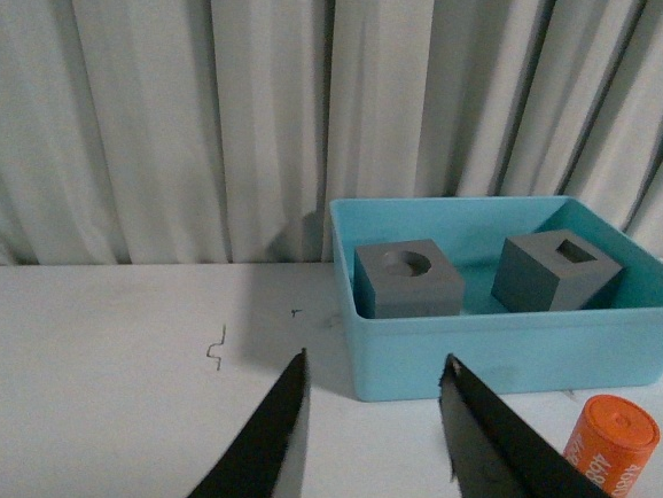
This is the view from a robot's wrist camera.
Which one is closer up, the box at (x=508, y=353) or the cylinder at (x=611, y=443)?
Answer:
The cylinder
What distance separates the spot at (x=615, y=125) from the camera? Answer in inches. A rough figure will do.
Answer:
22 inches
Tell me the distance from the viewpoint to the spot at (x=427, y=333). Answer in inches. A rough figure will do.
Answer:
15 inches
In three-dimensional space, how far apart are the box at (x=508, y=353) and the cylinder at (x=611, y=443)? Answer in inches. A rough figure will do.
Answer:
5 inches
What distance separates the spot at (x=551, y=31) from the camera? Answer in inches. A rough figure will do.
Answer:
20 inches
